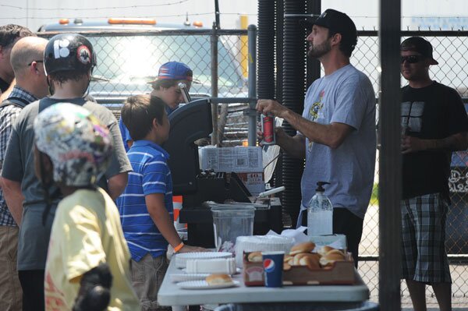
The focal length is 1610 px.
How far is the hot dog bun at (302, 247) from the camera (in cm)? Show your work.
Edge pixels: (290, 249), (315, 246)
True size ~ 10.3 cm
Apparent size = sqrt((315 - 290)**2 + (249 - 246)**2) = 25 px
Depth = focal length * true size / apparent size = 1610 * 10.3 / 25 = 663.3 cm
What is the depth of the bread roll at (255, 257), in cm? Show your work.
Edge pixels: (247, 257), (262, 257)
True size ~ 5.9 cm
Apparent size = 262 - 247 = 15 px
Depth = focal length * true size / apparent size = 1610 * 5.9 / 15 = 633.3 cm
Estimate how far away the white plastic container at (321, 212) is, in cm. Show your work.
Edge pixels: (320, 181), (320, 235)
True size ~ 27.9 cm
Apparent size = 235 - 181 = 54 px
Depth = focal length * true size / apparent size = 1610 * 27.9 / 54 = 831.8 cm
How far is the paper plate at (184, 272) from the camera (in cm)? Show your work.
Edge pixels: (182, 273), (240, 272)
True size ~ 24.3 cm
Apparent size = sqrt((240 - 182)**2 + (273 - 272)**2) = 58 px
Depth = focal length * true size / apparent size = 1610 * 24.3 / 58 = 674.5 cm
